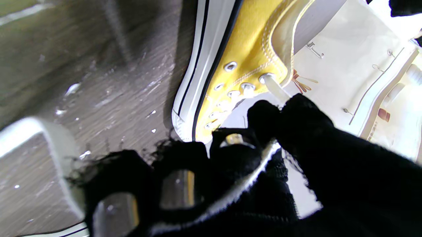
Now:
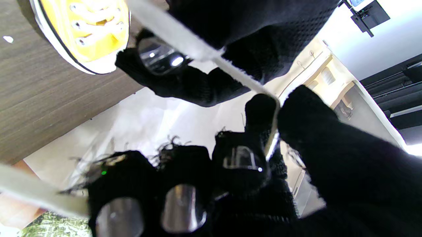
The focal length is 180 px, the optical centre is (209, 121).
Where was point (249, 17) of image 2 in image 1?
moved
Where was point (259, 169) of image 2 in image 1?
on the gripper
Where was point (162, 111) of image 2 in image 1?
hidden
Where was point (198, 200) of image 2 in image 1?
on the gripper
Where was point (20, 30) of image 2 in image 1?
[162, 122]
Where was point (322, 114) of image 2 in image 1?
on the gripper
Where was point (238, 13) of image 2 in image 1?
moved
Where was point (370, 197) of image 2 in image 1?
on the gripper
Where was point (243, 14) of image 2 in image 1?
moved
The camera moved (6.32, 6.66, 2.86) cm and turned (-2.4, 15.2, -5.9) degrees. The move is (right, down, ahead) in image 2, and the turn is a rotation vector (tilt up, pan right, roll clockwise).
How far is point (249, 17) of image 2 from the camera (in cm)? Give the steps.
Same point in image 1: it moved, so can't triangulate
Depth ~ 7.3 cm
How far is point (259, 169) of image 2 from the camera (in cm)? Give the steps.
Same point in image 1: it moves with the camera, so can't triangulate
Depth ~ 6.5 cm
